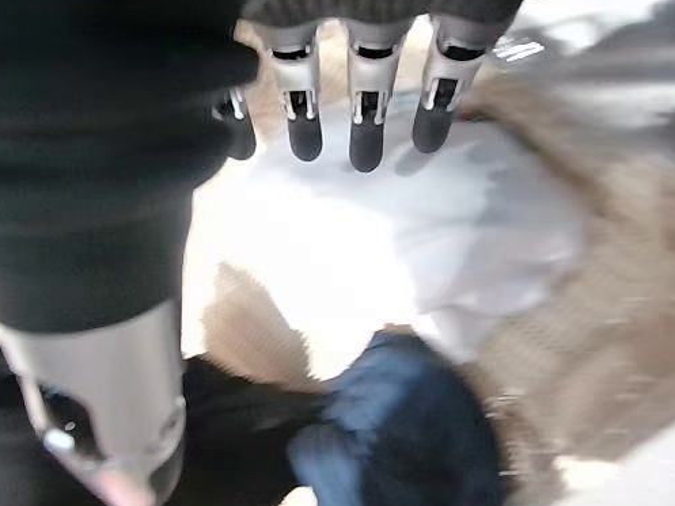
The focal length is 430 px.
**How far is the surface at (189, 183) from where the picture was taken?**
About 63 mm.

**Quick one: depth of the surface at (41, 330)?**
About 66 mm.

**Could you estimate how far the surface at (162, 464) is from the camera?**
About 96 mm.

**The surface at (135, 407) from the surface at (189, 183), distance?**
About 48 mm.

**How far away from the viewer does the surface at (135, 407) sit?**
About 82 mm.

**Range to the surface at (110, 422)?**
About 81 mm.

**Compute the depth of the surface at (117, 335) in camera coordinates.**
About 72 mm.

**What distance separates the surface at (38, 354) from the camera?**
About 69 mm.

